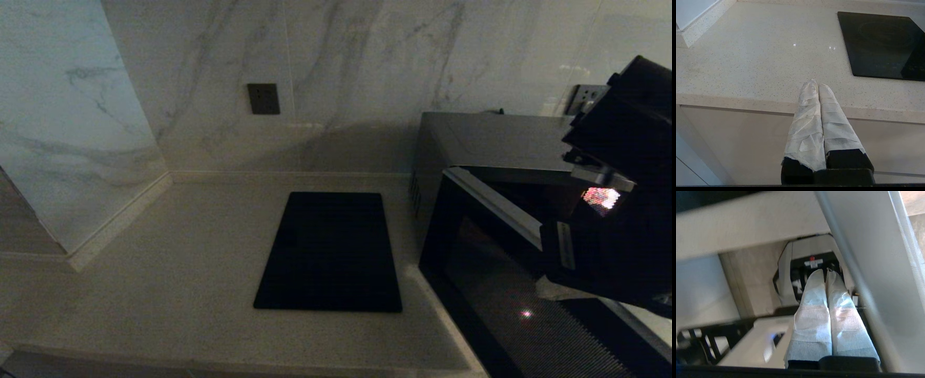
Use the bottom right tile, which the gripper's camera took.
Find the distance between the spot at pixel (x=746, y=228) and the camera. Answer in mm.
369 millimetres
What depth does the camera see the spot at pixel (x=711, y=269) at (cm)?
126.8 centimetres
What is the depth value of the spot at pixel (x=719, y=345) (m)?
0.581 metres
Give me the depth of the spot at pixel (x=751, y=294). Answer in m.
1.449 metres
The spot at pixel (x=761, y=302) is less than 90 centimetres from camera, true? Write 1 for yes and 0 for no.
0
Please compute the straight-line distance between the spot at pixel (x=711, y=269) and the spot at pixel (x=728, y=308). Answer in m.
0.349 metres
